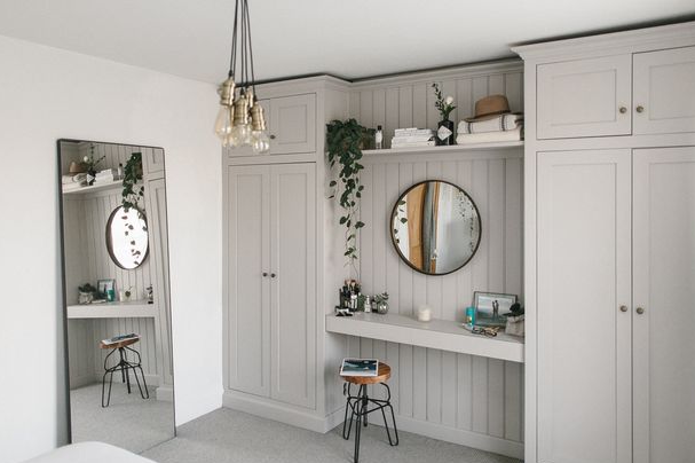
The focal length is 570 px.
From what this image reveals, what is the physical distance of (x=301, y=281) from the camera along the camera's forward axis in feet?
13.4

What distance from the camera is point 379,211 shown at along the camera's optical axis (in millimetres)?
4140

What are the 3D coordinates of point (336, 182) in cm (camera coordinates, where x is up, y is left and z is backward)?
(34, 8, -403)

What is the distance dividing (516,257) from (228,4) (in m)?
2.29

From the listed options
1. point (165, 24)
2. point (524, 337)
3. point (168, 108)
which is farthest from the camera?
point (168, 108)

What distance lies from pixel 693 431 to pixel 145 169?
3461 mm

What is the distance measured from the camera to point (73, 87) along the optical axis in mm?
3340

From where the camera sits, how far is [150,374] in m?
3.73

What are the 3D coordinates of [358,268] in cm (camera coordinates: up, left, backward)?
(-28, -8, -424)

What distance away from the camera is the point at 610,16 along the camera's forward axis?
2801 millimetres

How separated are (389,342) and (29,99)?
9.08 feet

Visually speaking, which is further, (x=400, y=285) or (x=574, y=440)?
(x=400, y=285)

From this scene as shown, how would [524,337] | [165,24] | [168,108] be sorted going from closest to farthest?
[165,24] < [524,337] < [168,108]

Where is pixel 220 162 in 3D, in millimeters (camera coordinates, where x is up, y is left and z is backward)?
(543, 998, -4431)

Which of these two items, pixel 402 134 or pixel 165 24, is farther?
pixel 402 134

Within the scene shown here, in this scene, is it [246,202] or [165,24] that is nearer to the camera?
[165,24]

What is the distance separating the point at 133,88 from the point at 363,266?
202cm

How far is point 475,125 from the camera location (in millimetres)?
3509

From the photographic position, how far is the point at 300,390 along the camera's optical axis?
13.5 ft

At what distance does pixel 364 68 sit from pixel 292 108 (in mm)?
623

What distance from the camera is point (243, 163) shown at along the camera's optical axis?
4.31 meters

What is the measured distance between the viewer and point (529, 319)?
129 inches

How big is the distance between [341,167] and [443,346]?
1.43m
